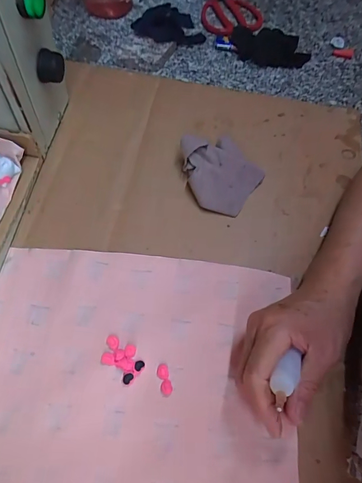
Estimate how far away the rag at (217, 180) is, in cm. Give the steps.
Edge pixels: (183, 171), (263, 171)
True size: about 8.9 cm
Size in the image = 263 - 183 = 80 px
Focal length: about 360 px
Distance from the camera = focal length * true size / size in the image = 360 * 8.9 / 80 = 40.0 cm
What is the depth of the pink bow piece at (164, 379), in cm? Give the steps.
Edge pixels: (160, 363), (168, 396)
True size: about 2.8 cm
Size in the image = sqrt((168 - 160)^2 + (396 - 363)^2) = 34 px
Distance from the camera = focal length * true size / size in the image = 360 * 2.8 / 34 = 29.6 cm
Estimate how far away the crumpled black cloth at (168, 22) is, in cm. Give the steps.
Edge pixels: (131, 27), (205, 36)
True size: about 10.5 cm
Size in the image = sqrt((205 - 131)^2 + (36 - 27)^2) = 75 px
Distance from the camera = focal length * true size / size in the image = 360 * 10.5 / 75 = 50.4 cm
